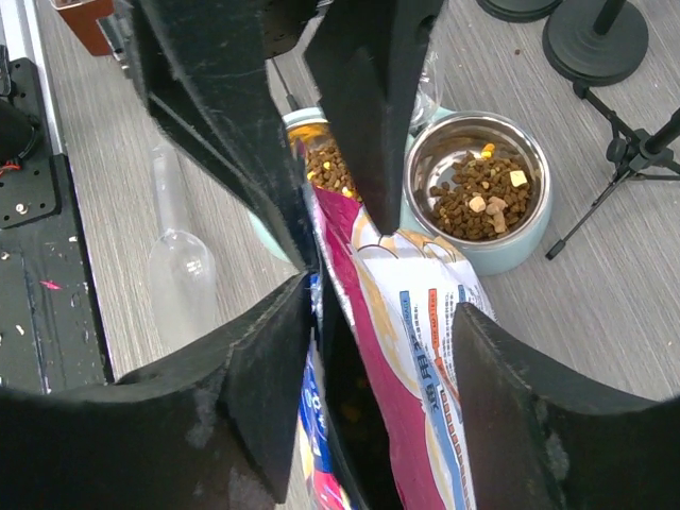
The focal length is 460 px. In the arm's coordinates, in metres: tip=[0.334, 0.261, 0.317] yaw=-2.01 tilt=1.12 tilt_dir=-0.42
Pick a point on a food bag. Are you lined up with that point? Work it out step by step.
Food bag: pixel (404, 278)
Spot straight below the gripper: (391, 349)
Error right in the picture ~ 0.009 m
Error up in the picture ~ 0.025 m
Picture right, in the arm's axes = (cos(yaw), sin(yaw)) = (cos(-2.01), sin(-2.01)) = (-0.425, -0.905)
Picture up, in the arm's axes = (-sin(yaw), cos(yaw)) = (0.905, -0.425)
Move = error right * picture right + error up * picture up = 0.009 * (-0.425, -0.905) + 0.025 * (0.905, -0.425) = (0.019, -0.019) m
Target = tip + move = (0.334, 0.261) + (0.019, -0.019) = (0.353, 0.242) m
Distance to move = sqrt(0.019**2 + (-0.019)**2) = 0.027 m
Lined up (within 0.02 m)? 0.027 >= 0.02, so no
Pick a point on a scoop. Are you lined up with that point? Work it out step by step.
Scoop: pixel (182, 259)
Spot straight below the gripper: (391, 349)
Error right in the picture ~ -0.212 m
Error up in the picture ~ 0.087 m
Picture right, in the arm's axes = (cos(yaw), sin(yaw)) = (cos(-2.01), sin(-2.01)) = (-0.425, -0.905)
Picture up, in the arm's axes = (-sin(yaw), cos(yaw)) = (0.905, -0.425)
Move = error right * picture right + error up * picture up = -0.212 * (-0.425, -0.905) + 0.087 * (0.905, -0.425) = (0.169, 0.155) m
Target = tip + move = (0.334, 0.261) + (0.169, 0.155) = (0.503, 0.416) m
Distance to move = sqrt(0.169**2 + 0.155**2) = 0.229 m
Lined up (within 0.02 m)? 0.229 >= 0.02, so no
